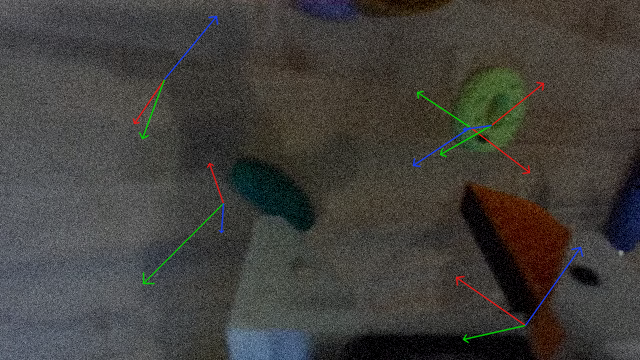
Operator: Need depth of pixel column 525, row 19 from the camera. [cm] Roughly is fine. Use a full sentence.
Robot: Relative to the camera, pixel column 525, row 19 sits at a depth of 40 centimetres.
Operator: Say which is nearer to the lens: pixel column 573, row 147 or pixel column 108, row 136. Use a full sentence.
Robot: Looking at pixel column 573, row 147 and pixel column 108, row 136, what sits nearer the lens is pixel column 108, row 136.
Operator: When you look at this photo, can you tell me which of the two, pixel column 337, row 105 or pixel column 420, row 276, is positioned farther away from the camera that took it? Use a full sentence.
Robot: Seen from the camera, of pixel column 337, row 105 and pixel column 420, row 276 the further one is pixel column 420, row 276.
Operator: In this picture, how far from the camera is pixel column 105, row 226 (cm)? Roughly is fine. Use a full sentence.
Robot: The camera is separated from pixel column 105, row 226 by 26 centimetres.
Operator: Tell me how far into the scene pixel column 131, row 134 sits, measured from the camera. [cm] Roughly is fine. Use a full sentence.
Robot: Looking through the camera, pixel column 131, row 134 is about 26 centimetres away.
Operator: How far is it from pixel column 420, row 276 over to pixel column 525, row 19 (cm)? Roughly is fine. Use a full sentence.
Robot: A string stretched from pixel column 420, row 276 to pixel column 525, row 19 would measure 31 centimetres.
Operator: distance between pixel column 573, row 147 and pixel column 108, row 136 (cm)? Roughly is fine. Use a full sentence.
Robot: Pixel column 108, row 136 lies at a distance from pixel column 573, row 147 of about 56 centimetres.
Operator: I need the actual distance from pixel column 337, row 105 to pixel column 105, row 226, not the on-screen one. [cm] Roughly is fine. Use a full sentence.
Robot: The vector from pixel column 337, row 105 to pixel column 105, row 226 has a length of 21 centimetres.
